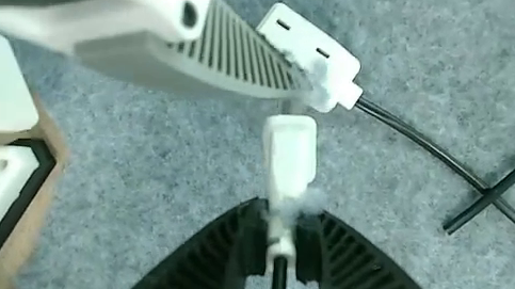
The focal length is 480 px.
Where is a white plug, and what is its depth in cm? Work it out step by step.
Position in the image: (331, 68)
Endpoints: (261, 22), (355, 101)
Apparent span = sqrt((355 - 261)^2 + (101 - 22)^2) = 123 px
Real span: about 5.6 cm
Distance from the camera = focal length * real span / apparent span = 480 * 5.6 / 123 = 21.9 cm
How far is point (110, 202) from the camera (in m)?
0.217
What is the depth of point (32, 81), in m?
0.216
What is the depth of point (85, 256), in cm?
21.4
